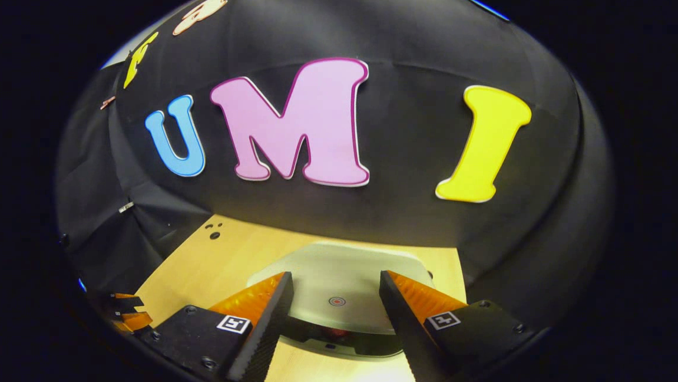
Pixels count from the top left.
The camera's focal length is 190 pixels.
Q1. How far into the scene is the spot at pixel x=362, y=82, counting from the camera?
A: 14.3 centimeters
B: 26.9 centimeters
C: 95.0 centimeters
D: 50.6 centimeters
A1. B: 26.9 centimeters

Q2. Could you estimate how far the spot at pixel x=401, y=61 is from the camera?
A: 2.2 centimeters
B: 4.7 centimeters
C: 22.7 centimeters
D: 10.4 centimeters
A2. C: 22.7 centimeters

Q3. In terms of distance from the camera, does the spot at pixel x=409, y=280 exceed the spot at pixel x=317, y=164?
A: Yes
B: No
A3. B: No

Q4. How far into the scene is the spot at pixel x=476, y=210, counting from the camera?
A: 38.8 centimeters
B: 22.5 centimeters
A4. A: 38.8 centimeters

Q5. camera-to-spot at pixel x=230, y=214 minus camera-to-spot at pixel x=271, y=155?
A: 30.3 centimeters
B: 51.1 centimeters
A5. A: 30.3 centimeters

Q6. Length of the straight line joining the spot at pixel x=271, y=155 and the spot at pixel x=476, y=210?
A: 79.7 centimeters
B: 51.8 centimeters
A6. B: 51.8 centimeters

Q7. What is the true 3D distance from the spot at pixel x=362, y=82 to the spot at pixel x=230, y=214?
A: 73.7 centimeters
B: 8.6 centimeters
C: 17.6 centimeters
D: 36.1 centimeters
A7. A: 73.7 centimeters

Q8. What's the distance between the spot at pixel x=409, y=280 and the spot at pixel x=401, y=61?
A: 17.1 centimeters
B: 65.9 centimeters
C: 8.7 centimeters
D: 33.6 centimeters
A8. D: 33.6 centimeters

